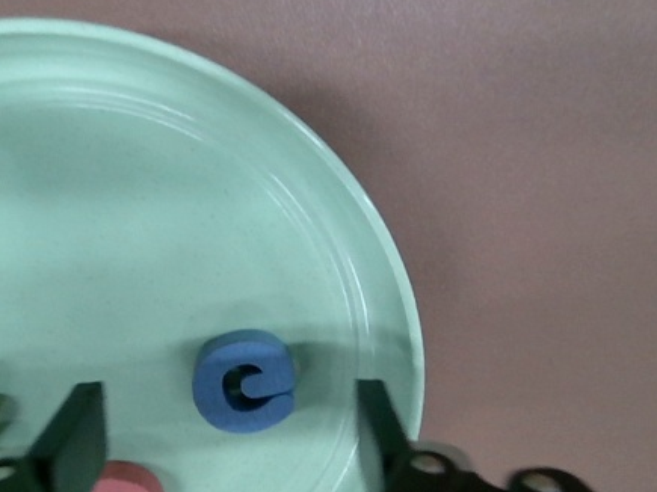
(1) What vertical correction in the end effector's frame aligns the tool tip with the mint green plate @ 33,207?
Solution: 5.5 centimetres up
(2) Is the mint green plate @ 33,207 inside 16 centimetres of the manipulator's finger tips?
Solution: yes
